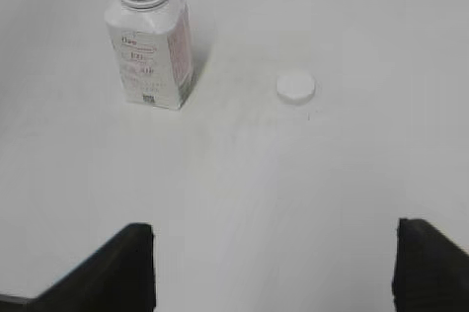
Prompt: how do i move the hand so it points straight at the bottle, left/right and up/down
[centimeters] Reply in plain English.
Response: Pointing the fingers straight at the bottle calls for a shift of 9.2 centimeters left and 1.4 centimeters up.

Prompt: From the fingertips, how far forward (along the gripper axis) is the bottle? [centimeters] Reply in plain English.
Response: The bottle lies ahead of the gripper tips, along the gripper axis, by 28.2 centimeters.

